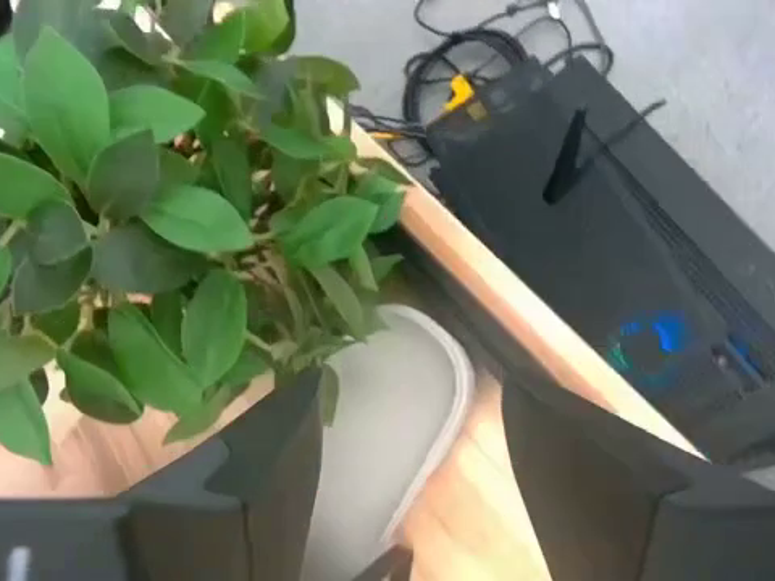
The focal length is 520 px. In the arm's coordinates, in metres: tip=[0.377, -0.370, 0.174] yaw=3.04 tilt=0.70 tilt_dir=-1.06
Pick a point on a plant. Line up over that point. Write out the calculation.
Plant: pixel (171, 188)
Spot straight below the gripper: (587, 394)
Offset right in the image ≈ -0.094 m
Offset up in the image ≈ 0.068 m
Image right, in the arm's axes = (cos(yaw), sin(yaw)) = (cos(3.04), sin(3.04)) = (-0.995, 0.101)
Image up, in the arm's axes = (-sin(yaw), cos(yaw)) = (-0.101, -0.995)
Move = offset right * image right + offset up * image up = -0.094 * (-0.995, 0.101) + 0.068 * (-0.101, -0.995) = (0.087, -0.077) m
New position = tip + move = (0.377, -0.370) + (0.087, -0.077) = (0.464, -0.447) m
Length of the move = sqrt(0.087^2 + (-0.077)^2) = 0.116 m
Lined up already (within 0.02 m)? 0.116 >= 0.02, so no
